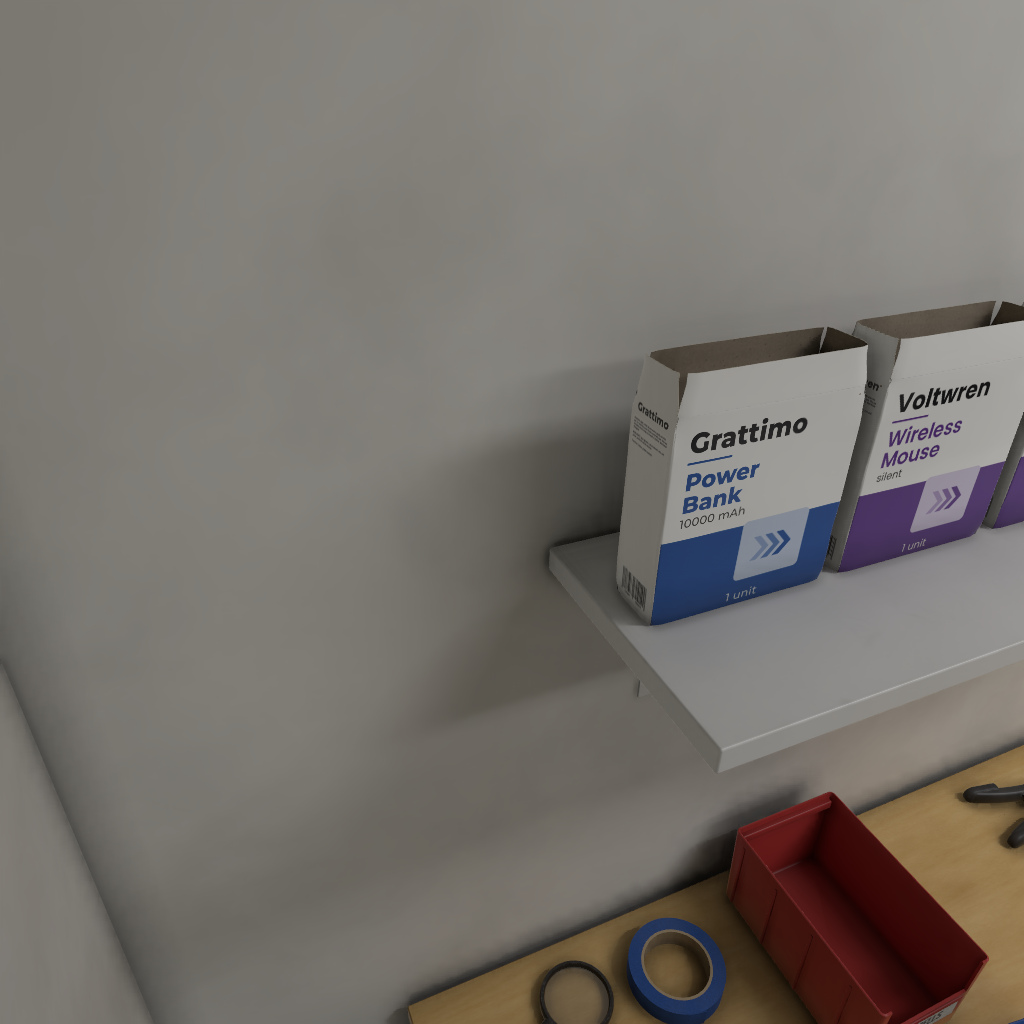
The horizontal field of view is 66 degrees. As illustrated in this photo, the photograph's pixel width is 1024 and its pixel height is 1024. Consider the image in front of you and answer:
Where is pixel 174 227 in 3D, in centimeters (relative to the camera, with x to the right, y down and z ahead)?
(-18.8, -15.9, 44.1)

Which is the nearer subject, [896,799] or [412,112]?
[412,112]

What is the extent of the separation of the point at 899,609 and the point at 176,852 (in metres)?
0.615

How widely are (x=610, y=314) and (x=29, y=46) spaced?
1.222 ft

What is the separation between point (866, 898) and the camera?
984 mm

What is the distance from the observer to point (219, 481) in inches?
20.56

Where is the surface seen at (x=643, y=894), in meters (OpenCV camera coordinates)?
(0.169, 0.491, 1.014)

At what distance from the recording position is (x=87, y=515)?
0.498 m

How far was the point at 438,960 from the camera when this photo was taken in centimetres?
89.9

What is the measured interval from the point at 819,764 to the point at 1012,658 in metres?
0.517

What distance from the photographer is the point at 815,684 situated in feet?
1.723

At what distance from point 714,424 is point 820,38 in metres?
0.284

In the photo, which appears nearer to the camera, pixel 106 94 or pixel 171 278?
pixel 106 94

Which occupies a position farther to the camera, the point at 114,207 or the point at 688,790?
the point at 688,790

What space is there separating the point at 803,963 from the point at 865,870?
157 millimetres

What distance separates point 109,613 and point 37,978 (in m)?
0.217

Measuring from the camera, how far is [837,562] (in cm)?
63.0

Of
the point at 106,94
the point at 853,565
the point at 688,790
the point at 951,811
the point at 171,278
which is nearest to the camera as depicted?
the point at 106,94

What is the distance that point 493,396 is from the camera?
0.574 meters

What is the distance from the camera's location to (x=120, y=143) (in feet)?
1.353

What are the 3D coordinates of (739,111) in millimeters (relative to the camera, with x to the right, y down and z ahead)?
(156, -275, 543)

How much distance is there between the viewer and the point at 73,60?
38.9 centimetres

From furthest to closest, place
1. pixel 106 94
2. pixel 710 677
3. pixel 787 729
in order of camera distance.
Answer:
pixel 710 677
pixel 787 729
pixel 106 94
